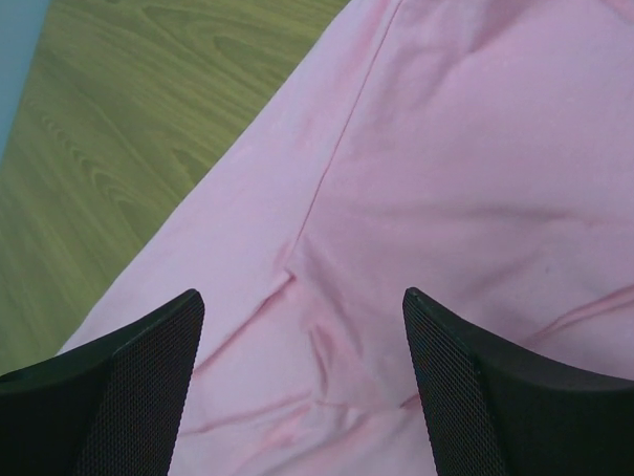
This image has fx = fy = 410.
Pixel column 48, row 109 lies at roughly 498 mm from the camera.
Along the optical axis, pixel column 41, row 338 is offset behind pixel column 530, row 147 by 274 mm.
Pixel column 358, row 344 lies at roughly 233 mm from the camera.
